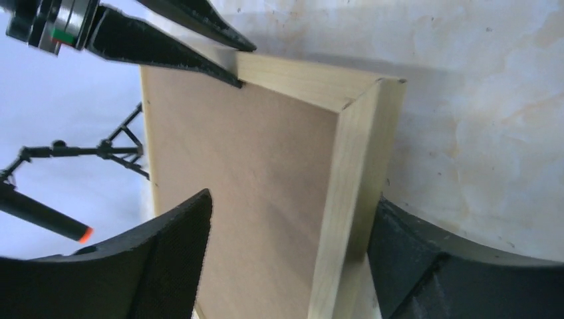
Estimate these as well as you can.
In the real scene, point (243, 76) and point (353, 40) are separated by 3 inches, point to point.
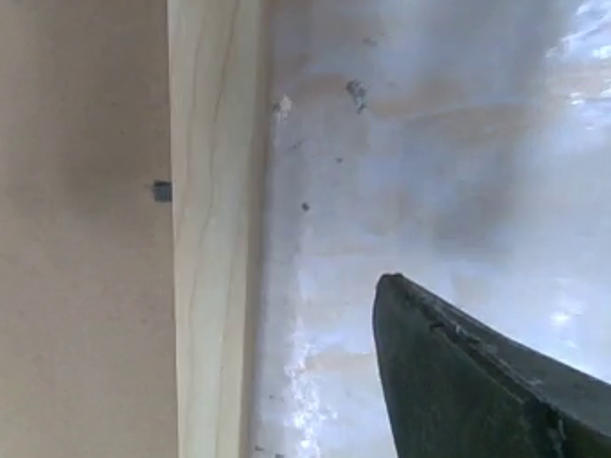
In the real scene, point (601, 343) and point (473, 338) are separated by 3 inches, point to point.
